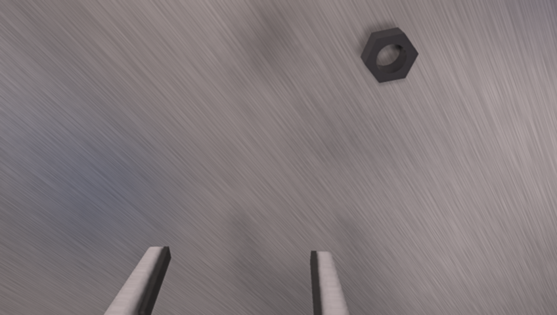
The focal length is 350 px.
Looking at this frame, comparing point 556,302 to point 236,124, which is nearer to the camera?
point 236,124

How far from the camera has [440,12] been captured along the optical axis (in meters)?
0.194

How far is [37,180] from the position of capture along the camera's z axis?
264 millimetres

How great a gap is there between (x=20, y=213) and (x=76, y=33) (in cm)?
16.8

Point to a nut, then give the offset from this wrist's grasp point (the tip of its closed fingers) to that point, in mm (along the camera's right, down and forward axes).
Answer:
(396, 66), offset (84, -93, 55)

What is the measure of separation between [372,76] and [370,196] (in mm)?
96

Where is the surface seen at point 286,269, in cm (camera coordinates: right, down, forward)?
(0.7, 10.0, 31.5)

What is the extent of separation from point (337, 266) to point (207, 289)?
0.125 m

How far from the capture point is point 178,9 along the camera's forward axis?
0.642ft

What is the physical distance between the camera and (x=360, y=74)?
8.45 inches

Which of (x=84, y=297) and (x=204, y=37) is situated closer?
(x=204, y=37)

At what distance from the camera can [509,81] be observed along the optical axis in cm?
21.6

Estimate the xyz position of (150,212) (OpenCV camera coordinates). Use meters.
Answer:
(-0.102, 0.044, 0.280)

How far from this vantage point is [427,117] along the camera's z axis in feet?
0.753

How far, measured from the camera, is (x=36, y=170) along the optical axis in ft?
0.848

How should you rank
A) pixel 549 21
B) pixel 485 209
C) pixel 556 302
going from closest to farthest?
pixel 549 21 < pixel 485 209 < pixel 556 302

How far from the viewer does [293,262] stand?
30.9cm
